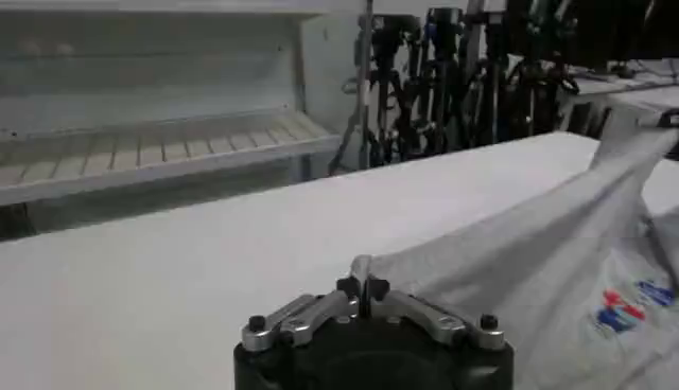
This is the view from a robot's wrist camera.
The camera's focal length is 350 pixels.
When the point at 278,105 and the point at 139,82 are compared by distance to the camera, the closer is the point at 139,82.
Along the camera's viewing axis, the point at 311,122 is 1129 millimeters out.
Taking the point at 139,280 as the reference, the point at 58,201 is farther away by 670 millimeters.
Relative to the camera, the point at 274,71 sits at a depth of 1194 millimeters.
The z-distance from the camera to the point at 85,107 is 1008 millimeters.
